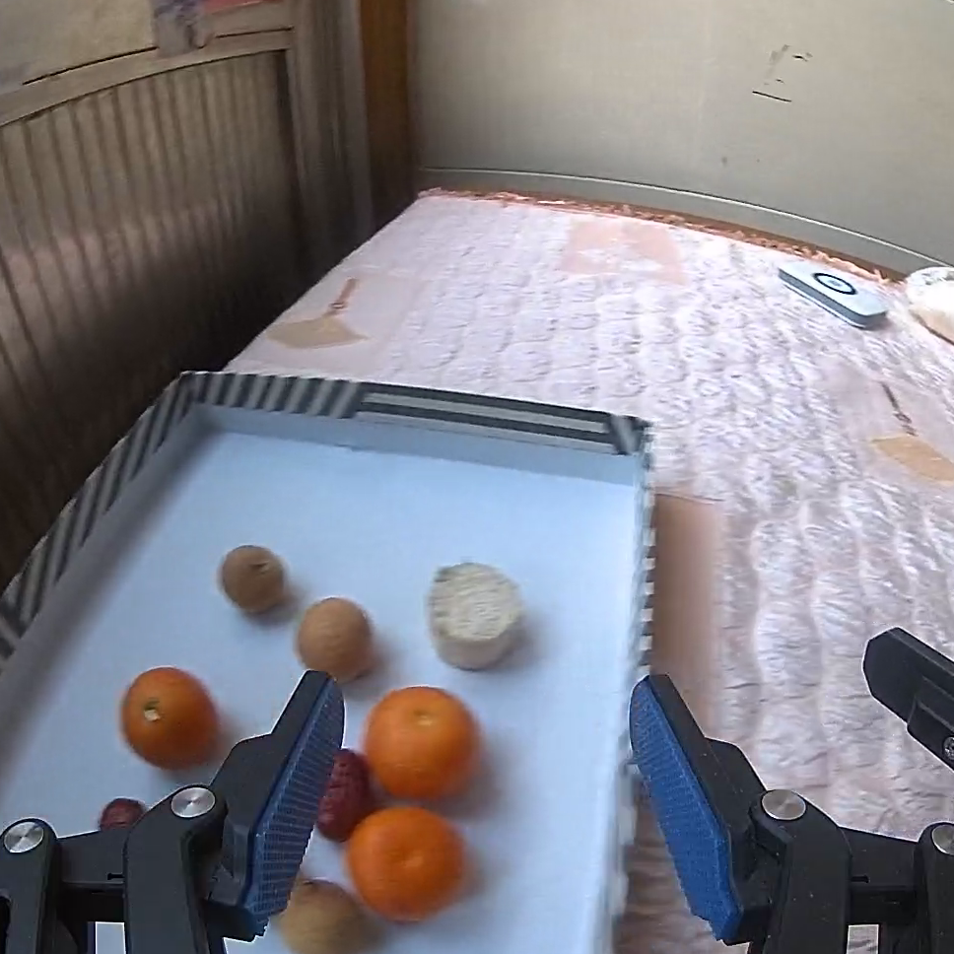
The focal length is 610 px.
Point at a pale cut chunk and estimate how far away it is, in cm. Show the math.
Pixel: (478, 614)
Edges: (476, 563), (476, 670)
Apparent span = 670 - 563 = 107 px
Real span ≈ 3.6 cm
Depth = focal length · real span / apparent span = 610 · 3.6 / 107 = 20.5 cm
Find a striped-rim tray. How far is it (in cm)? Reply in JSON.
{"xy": [30, 579], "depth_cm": 18.6}
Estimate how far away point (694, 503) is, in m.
0.261
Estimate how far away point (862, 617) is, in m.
0.218
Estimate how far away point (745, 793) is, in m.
0.078
